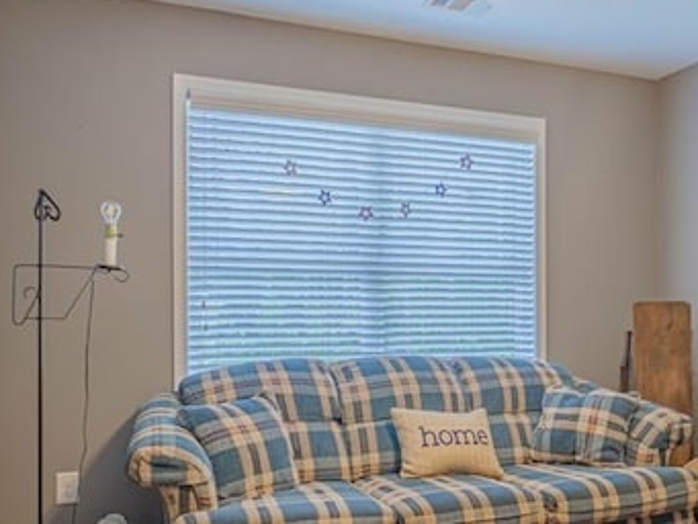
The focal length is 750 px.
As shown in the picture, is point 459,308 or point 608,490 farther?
point 459,308

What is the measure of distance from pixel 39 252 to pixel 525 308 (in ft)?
8.18

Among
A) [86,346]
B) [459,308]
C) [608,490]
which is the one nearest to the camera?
[608,490]

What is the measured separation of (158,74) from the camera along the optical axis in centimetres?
354

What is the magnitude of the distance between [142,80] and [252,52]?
0.54 meters

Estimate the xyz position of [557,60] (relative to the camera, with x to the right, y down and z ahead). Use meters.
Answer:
(1.19, -1.15, 4.19)

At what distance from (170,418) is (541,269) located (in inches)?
88.5

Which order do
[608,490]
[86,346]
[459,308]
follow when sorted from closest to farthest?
[608,490], [86,346], [459,308]

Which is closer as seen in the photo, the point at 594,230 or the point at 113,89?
the point at 113,89

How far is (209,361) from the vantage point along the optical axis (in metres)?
3.58

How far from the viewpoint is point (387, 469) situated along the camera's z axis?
3.24 metres

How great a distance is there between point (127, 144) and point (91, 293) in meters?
0.70

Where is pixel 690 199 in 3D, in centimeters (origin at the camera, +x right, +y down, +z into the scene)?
(197, -36, 416)

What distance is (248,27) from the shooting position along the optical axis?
3673mm

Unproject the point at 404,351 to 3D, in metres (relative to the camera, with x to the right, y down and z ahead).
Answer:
(0.30, 0.47, 3.95)

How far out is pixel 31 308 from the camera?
332 centimetres

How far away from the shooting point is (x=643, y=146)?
14.6 ft

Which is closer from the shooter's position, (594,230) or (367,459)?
(367,459)

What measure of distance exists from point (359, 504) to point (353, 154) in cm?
187

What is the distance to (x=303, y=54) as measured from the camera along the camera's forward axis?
12.3 ft

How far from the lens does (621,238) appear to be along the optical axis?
4.35 m

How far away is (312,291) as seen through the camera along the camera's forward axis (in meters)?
3.78

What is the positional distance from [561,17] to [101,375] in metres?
2.72
